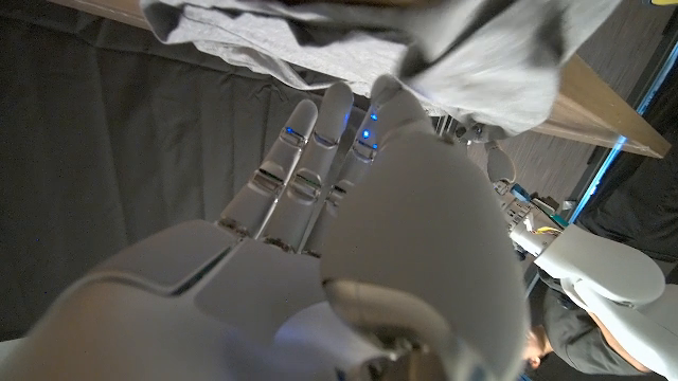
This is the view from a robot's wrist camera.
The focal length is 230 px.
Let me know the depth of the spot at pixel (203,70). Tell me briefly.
The camera is separated from the spot at pixel (203,70) by 25.2in.
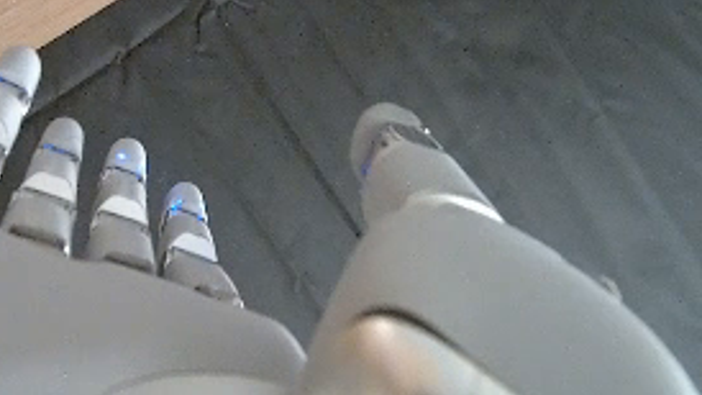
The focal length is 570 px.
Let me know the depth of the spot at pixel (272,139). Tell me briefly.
The camera is separated from the spot at pixel (272,139) by 23.4in.
